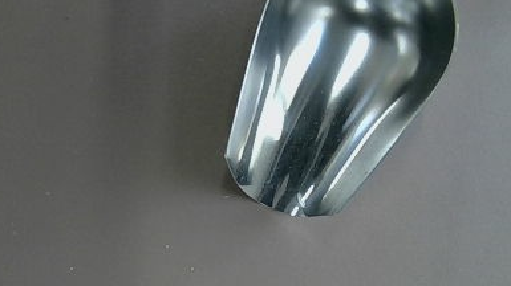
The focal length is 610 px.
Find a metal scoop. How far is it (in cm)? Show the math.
Position in the image: (343, 78)
Endpoints: (257, 24), (437, 84)
Apparent size = sqrt((437 - 257)**2 + (84 - 24)**2) = 190 px
Real size ~ 9.6 cm
Distance from the camera = focal length * real size / apparent size = 610 * 9.6 / 190 = 30.8 cm
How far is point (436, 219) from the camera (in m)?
0.351
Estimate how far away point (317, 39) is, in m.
0.320
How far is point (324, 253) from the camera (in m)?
0.348
